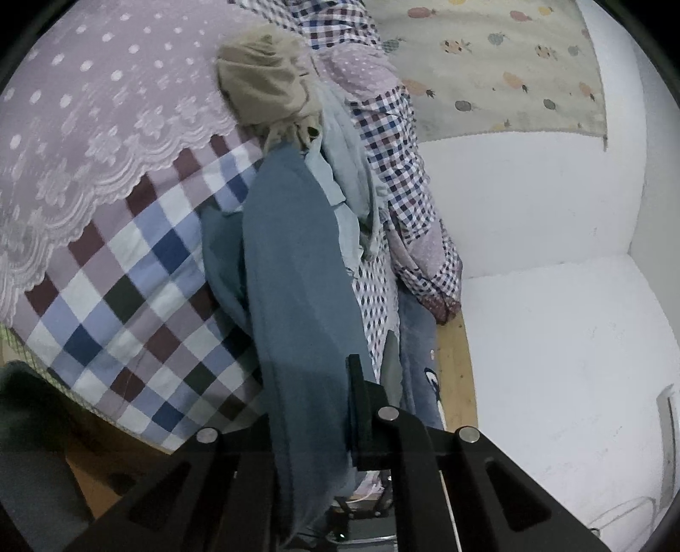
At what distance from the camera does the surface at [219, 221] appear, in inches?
Roughly 7.7 in from the viewpoint.
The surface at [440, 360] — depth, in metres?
Estimated at 1.421 m.
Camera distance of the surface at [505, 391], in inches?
About 46.5 in from the camera.
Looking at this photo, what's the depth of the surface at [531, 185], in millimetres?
It's 1210 mm away.
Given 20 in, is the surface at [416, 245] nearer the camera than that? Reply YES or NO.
NO
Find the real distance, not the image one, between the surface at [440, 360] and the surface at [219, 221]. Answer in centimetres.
roughly 148.8 cm
